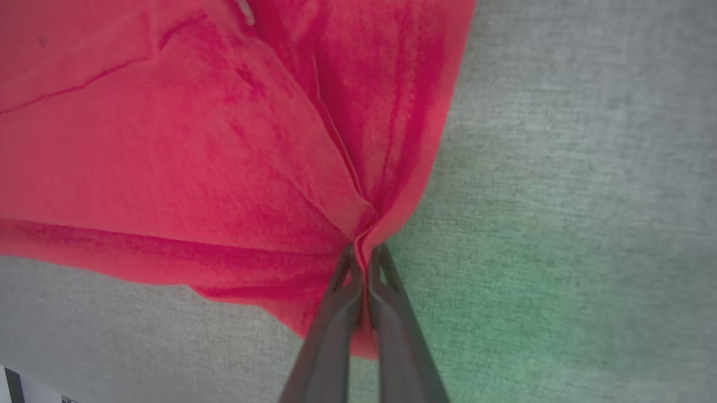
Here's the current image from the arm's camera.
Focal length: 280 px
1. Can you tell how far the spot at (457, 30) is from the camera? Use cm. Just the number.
7.9
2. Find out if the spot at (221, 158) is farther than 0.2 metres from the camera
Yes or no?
no
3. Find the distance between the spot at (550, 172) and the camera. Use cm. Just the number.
8.1
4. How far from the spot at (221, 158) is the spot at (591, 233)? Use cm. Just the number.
12.3
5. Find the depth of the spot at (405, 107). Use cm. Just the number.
8.5
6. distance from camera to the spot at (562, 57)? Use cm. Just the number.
7.7
